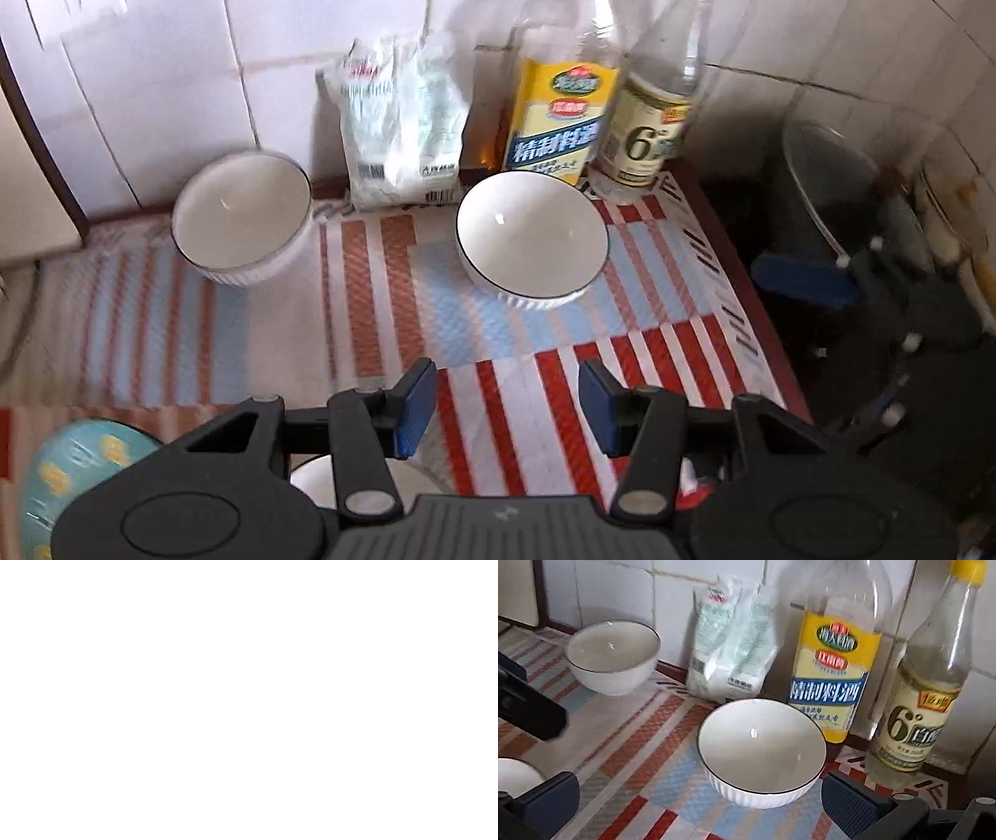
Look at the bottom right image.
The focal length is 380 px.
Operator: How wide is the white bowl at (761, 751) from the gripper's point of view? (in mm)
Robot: That'd be about 116 mm.
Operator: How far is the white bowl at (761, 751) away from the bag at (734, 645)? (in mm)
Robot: Straight line: 123 mm.
